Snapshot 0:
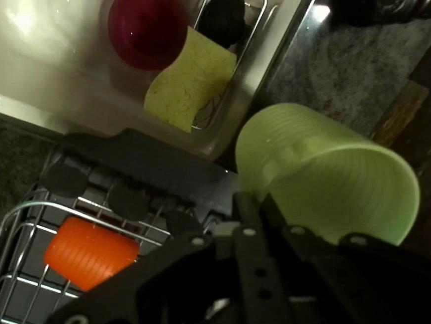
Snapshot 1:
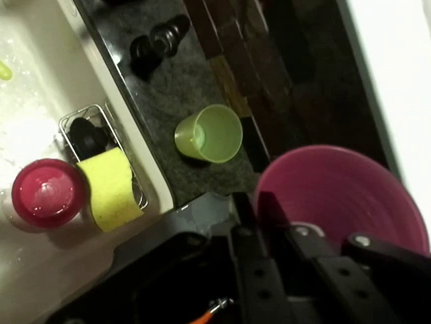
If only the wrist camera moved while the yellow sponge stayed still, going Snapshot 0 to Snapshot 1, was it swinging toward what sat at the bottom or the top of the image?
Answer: the top
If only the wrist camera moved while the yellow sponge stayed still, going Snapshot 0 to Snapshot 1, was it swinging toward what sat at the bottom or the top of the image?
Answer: the top
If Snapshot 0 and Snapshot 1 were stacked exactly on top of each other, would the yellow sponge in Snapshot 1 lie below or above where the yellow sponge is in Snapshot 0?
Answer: below
